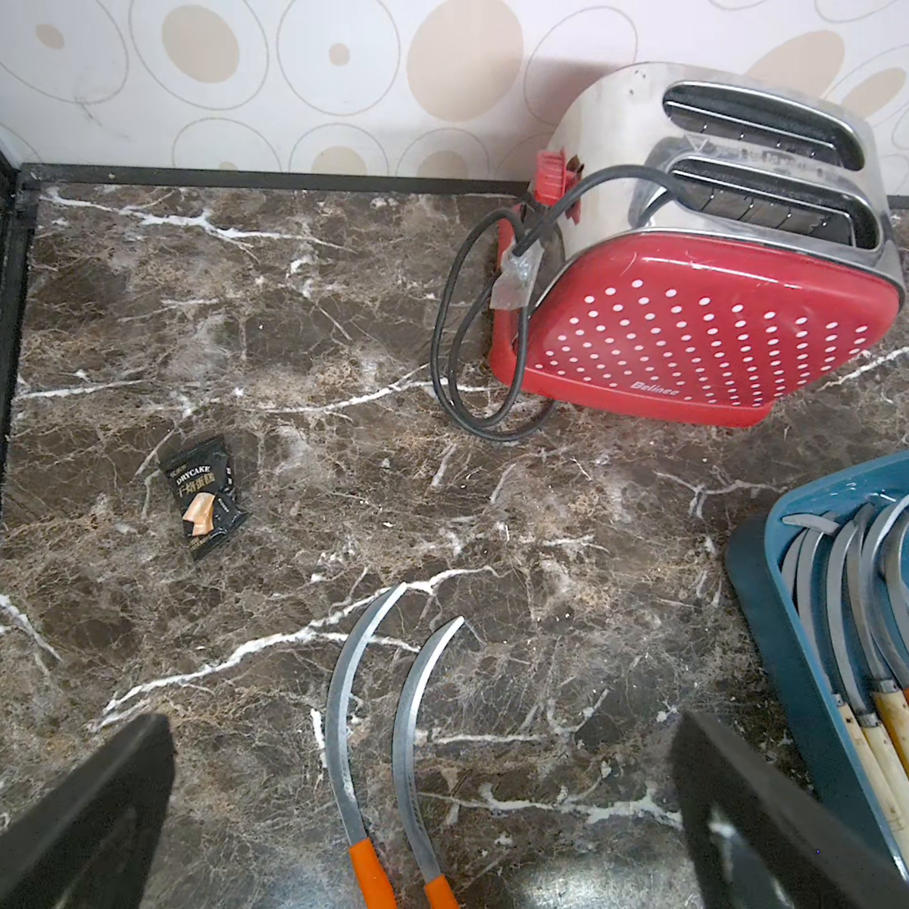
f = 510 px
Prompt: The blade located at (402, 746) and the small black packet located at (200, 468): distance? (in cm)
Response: 25.0 cm

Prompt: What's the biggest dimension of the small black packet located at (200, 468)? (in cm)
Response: 7.6 cm

